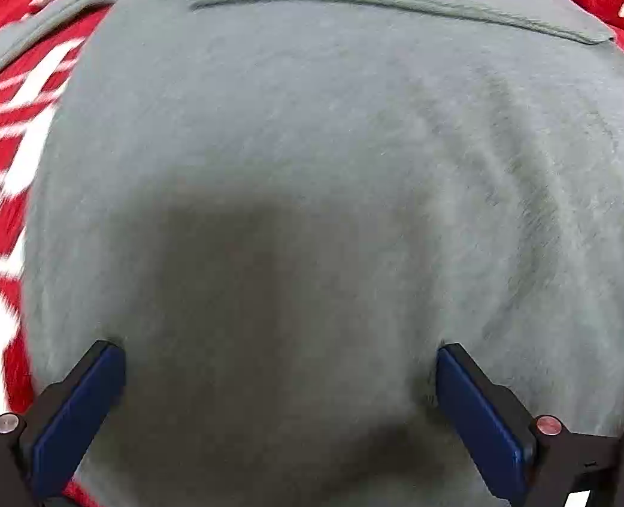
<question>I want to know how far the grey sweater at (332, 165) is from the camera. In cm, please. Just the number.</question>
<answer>12.3</answer>
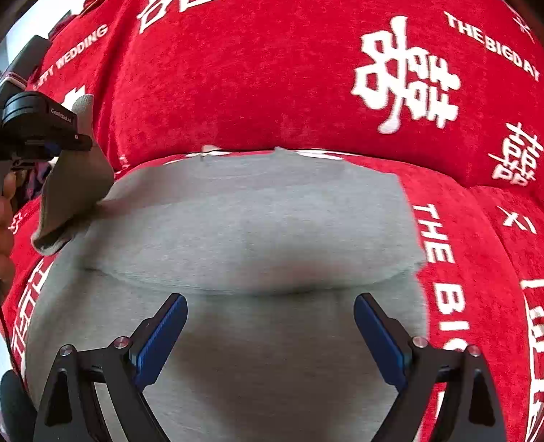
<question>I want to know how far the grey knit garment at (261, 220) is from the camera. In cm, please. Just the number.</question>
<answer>21.5</answer>
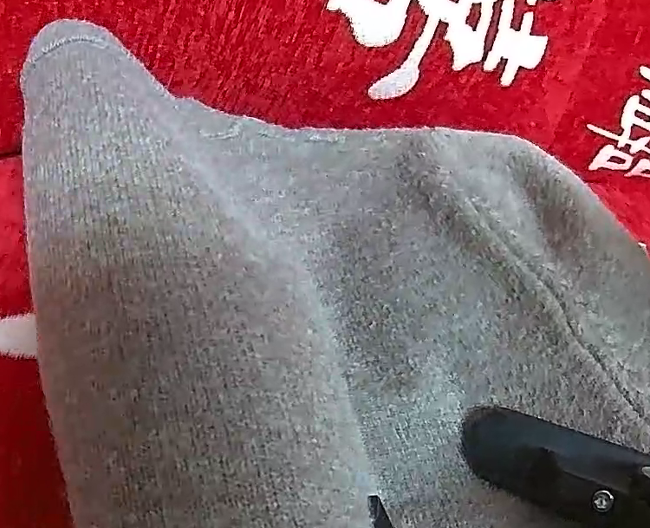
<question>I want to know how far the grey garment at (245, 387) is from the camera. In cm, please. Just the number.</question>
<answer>9.8</answer>
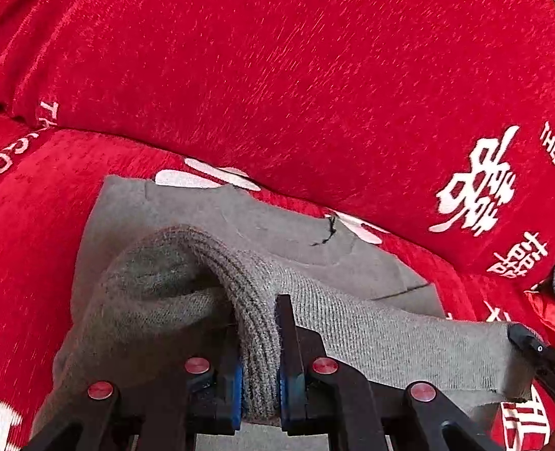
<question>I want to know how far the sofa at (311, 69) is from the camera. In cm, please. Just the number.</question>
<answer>27.8</answer>
